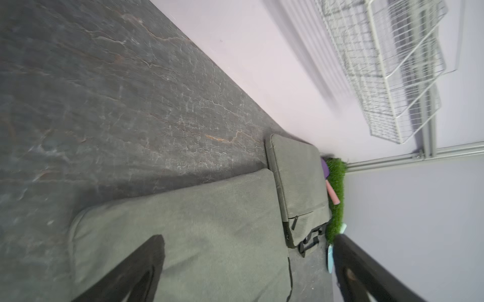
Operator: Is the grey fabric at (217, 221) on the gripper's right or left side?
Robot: The grey fabric at (217, 221)? left.
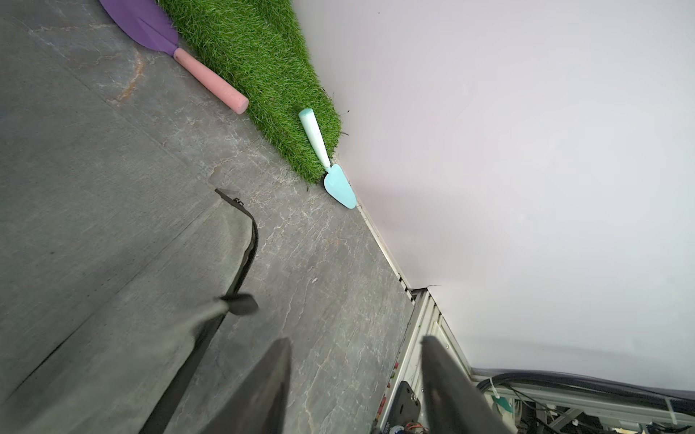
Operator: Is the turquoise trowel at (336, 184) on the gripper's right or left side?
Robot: The turquoise trowel at (336, 184)? left.
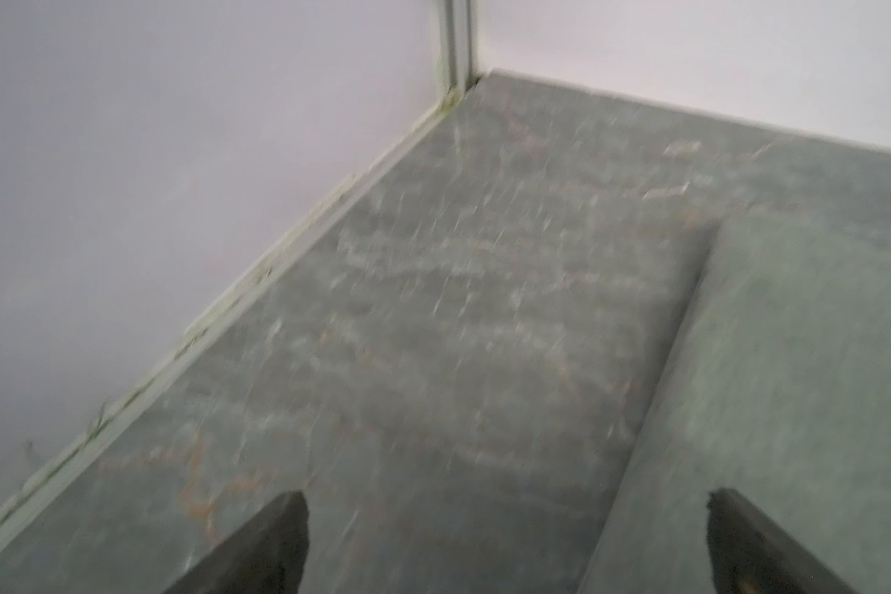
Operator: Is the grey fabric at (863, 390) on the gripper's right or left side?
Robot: The grey fabric at (863, 390)? right.
